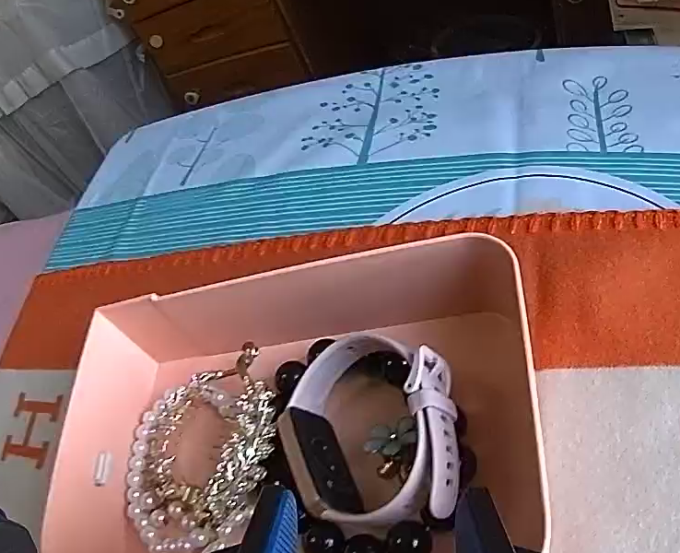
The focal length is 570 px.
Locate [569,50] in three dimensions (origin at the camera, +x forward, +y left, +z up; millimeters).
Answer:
(319, -141, 149)

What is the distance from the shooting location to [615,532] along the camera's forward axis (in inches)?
6.01

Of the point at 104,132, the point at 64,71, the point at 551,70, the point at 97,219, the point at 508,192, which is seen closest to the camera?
the point at 508,192

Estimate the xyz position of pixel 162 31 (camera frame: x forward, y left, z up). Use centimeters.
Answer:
(109.8, 38.0, 53.6)

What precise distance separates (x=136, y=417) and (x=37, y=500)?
8.3 cm

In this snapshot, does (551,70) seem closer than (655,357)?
No

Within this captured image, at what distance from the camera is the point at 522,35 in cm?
110.6

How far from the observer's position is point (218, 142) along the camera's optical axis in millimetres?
384

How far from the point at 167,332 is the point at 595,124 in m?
0.237

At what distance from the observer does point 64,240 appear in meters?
0.391

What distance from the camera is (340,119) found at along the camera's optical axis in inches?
13.72

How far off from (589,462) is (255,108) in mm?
325

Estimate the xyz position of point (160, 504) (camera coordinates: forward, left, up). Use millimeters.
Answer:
(213, 76, -92)

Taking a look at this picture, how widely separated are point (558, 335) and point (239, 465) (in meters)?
0.130

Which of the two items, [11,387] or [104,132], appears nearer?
[11,387]

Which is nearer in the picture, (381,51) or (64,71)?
(64,71)

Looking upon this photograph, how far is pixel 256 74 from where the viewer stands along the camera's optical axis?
3.809 ft

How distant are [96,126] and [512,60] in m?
1.141

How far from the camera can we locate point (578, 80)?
0.297 meters

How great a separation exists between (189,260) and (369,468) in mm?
168

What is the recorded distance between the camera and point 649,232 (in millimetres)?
216

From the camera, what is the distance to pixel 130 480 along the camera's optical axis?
0.738 ft

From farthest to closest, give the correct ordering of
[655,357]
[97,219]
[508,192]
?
[97,219] > [508,192] > [655,357]
